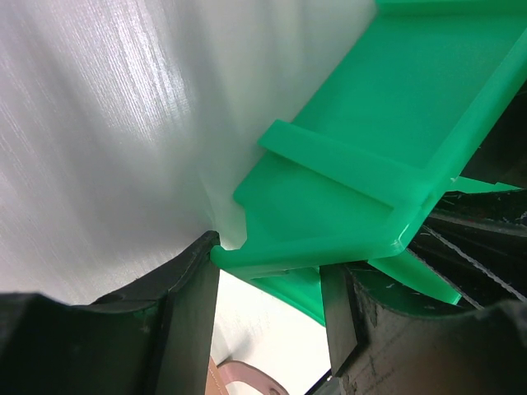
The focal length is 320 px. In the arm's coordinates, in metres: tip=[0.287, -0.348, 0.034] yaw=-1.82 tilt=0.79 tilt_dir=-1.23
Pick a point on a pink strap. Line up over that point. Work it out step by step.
Pink strap: pixel (233, 370)
Spot straight below the gripper: (269, 239)
Offset right in the image ≈ -0.015 m
Offset up in the image ≈ -0.102 m
Image right, in the arm's axes = (cos(yaw), sin(yaw)) = (cos(-1.82), sin(-1.82)) = (-0.247, -0.969)
Image up, in the arm's axes = (-sin(yaw), cos(yaw)) = (0.969, -0.247)
Move = offset right × image right + offset up × image up = -0.015 × (-0.247, -0.969) + (-0.102) × (0.969, -0.247) = (-0.095, 0.040) m
Target = tip + move = (0.287, -0.348) + (-0.095, 0.040) = (0.192, -0.308) m
Length of the move = √((-0.095)² + 0.040²) = 0.103 m
Lined up already (within 0.02 m)? 0.103 ≥ 0.02, so no
